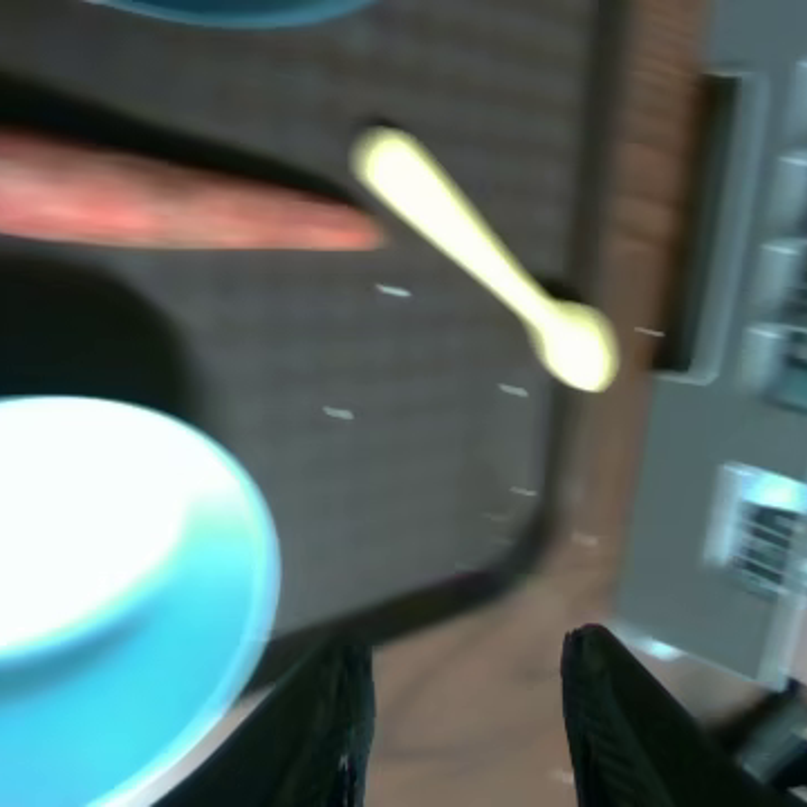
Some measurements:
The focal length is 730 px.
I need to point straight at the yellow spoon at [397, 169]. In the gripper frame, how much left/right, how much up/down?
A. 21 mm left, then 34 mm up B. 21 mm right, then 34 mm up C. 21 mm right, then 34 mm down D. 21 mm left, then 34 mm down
A. 21 mm left, then 34 mm up
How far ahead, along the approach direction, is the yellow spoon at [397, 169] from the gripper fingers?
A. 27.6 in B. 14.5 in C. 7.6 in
C. 7.6 in
